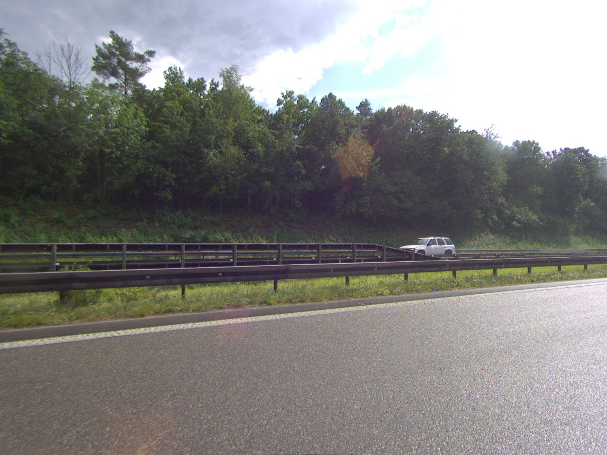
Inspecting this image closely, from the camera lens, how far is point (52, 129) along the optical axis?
30.9m

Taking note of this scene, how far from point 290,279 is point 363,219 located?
35.5 meters

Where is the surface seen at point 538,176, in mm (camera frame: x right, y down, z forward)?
(40642, -8572, 64042)

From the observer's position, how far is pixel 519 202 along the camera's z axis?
60668 millimetres

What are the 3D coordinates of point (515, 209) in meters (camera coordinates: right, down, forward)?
(33.36, -2.76, 58.22)

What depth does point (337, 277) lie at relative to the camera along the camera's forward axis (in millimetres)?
10244

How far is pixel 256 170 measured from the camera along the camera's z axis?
40.0 metres

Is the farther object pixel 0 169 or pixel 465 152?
pixel 465 152

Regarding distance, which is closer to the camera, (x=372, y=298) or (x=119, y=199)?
(x=372, y=298)

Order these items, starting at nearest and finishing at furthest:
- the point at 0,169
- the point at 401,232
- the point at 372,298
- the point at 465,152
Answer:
the point at 372,298, the point at 0,169, the point at 401,232, the point at 465,152

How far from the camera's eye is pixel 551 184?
6555 cm

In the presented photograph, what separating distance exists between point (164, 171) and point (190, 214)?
4823mm

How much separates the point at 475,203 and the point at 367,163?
20.7m

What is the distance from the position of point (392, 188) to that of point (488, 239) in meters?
17.0

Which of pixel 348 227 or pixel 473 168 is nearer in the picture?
pixel 348 227

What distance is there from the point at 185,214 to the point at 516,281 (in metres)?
29.9

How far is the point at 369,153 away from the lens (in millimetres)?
45286

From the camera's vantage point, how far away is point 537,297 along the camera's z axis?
27.9 feet

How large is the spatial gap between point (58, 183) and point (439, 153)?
42.4 meters

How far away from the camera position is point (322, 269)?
8.59m

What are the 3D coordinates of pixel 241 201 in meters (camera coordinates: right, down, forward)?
(-7.00, -2.78, 42.08)

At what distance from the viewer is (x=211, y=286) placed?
913 centimetres

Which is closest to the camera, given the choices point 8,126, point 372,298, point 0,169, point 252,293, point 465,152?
point 252,293
